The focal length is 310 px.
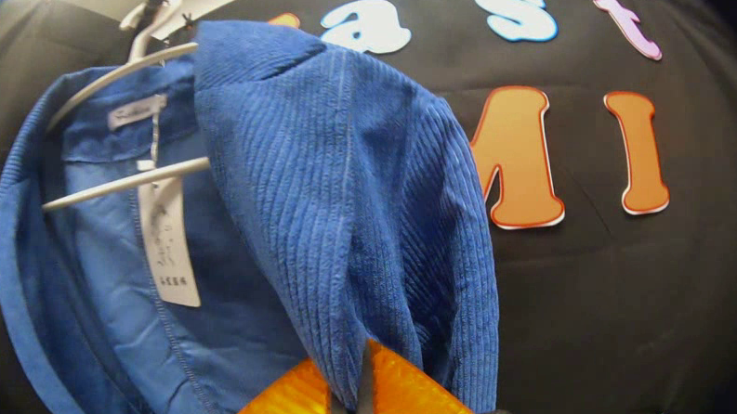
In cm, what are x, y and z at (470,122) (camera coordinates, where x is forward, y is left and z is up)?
(56.1, -21.0, 19.4)

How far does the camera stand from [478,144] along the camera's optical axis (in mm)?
555

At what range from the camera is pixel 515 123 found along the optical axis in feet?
1.746

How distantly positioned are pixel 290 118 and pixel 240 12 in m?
1.125

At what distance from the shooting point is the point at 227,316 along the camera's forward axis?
164 mm

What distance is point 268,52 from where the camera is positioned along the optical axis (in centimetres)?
11.8

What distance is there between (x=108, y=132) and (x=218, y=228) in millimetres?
135

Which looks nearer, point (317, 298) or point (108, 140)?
point (317, 298)

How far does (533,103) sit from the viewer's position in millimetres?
520

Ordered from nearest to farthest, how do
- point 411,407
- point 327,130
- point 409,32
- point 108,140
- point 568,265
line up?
point 411,407 < point 327,130 < point 108,140 < point 568,265 < point 409,32

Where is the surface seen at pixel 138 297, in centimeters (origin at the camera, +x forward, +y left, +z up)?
(16.6, 17.2, -7.7)

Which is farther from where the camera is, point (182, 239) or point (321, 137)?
point (182, 239)

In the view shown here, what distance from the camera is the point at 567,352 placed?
1.531 ft

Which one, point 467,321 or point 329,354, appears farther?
point 467,321

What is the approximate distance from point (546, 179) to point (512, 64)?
0.297m

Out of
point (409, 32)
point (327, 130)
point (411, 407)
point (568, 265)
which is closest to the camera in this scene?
point (411, 407)

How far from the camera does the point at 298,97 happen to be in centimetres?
11.2

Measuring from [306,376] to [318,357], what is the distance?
19 mm

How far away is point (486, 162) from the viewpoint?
54.8 centimetres

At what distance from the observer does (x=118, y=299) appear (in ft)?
0.519

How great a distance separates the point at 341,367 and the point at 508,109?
0.612 meters

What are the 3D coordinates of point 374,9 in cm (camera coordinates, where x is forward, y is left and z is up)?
(64.3, -2.8, 60.8)

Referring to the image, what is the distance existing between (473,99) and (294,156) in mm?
571
